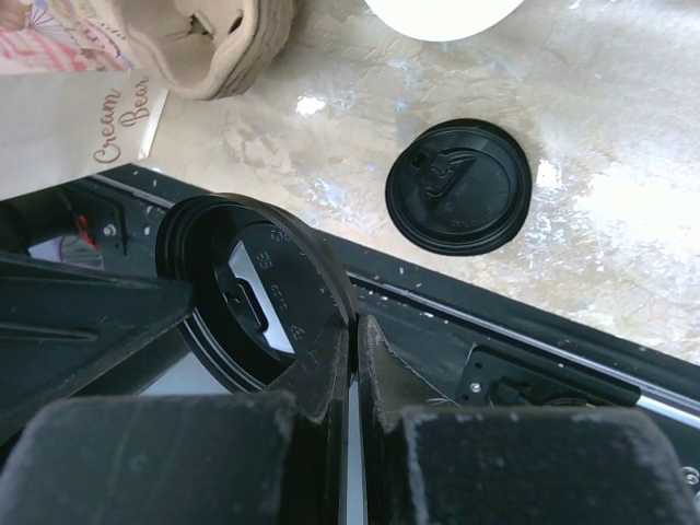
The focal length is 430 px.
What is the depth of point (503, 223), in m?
0.288
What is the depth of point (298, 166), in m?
0.377
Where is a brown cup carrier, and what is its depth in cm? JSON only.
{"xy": [205, 57], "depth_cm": 30.5}
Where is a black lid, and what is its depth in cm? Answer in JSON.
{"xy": [461, 183], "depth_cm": 28.5}
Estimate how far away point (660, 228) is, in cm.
28.2
